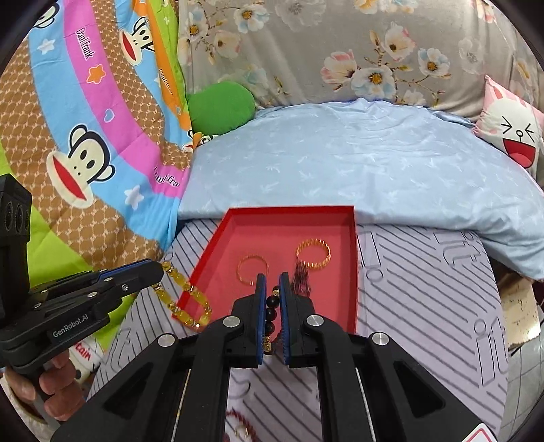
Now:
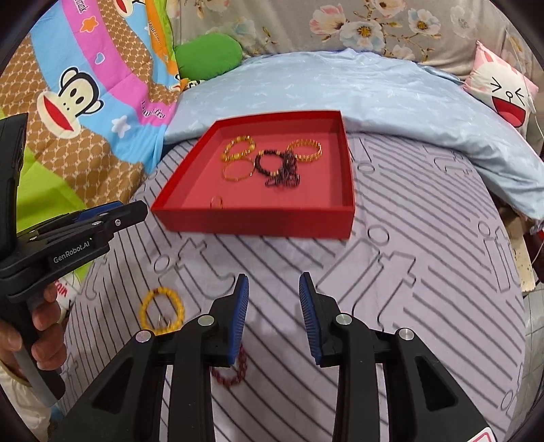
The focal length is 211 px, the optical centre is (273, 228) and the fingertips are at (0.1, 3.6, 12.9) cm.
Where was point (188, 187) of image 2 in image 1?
[205, 287]
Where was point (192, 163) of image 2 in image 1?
[207, 262]
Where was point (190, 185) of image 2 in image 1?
[206, 284]
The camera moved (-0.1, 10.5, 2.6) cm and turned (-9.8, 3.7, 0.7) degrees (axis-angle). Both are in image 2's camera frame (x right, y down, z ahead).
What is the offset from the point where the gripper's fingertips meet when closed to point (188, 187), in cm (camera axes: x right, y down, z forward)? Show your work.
Match in image 1: (205, 287)
Lens distortion: too large to triangulate
Depth by eye ≈ 31.1 cm
Right of the camera ≈ -13.4 cm
Down from the camera ≈ -6.5 cm
Offset = (right, down, depth) - fingertips = (-13.4, -6.5, 31.1) - (0.1, 3.6, 12.9) = (-13.5, -10.1, 18.2) cm
Would the fingertips close on that exact spot? no
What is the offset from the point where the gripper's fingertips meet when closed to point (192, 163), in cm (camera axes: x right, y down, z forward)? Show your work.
Match in image 1: (207, 262)
Lens distortion: too large to triangulate
Depth by eye ≈ 31.3 cm
Right of the camera ≈ -13.1 cm
Down from the camera ≈ -10.7 cm
Offset = (right, down, depth) - fingertips = (-13.1, -10.7, 31.3) - (0.1, 3.6, 12.9) = (-13.2, -14.3, 18.4) cm
Would the fingertips close on that exact spot? no
